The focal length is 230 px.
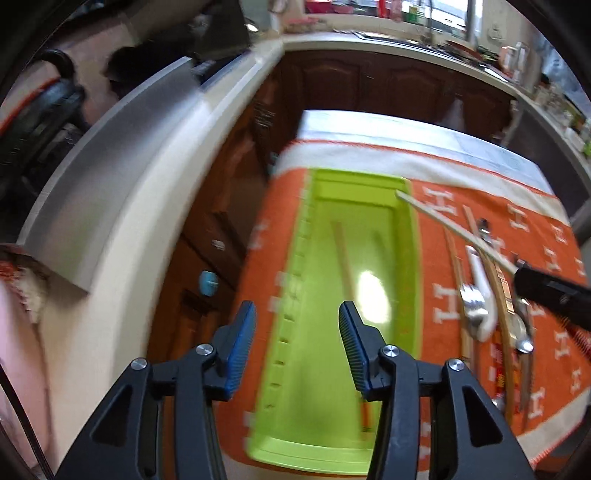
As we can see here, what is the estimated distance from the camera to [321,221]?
27.1cm

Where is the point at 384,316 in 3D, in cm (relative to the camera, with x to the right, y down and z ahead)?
(9.1, 6.7, 20.9)

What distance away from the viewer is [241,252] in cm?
45.9

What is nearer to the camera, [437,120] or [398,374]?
[398,374]

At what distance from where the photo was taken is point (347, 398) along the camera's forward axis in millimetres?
176

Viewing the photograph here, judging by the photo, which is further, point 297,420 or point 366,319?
point 366,319

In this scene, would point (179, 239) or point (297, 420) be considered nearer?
point (297, 420)

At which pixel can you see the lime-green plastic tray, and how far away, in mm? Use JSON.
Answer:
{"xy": [355, 207], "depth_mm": 277}

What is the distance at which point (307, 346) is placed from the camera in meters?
0.203

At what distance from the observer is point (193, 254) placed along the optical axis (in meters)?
0.288

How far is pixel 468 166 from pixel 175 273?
50.1 cm

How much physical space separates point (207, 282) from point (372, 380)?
0.980 feet

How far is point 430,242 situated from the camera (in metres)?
0.245

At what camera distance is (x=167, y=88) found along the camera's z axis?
21.9 centimetres

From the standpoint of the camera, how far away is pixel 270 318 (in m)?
0.224

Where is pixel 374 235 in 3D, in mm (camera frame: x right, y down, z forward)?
(95, -17, 255)

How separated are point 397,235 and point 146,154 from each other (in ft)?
1.031

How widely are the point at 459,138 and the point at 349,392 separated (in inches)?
20.60
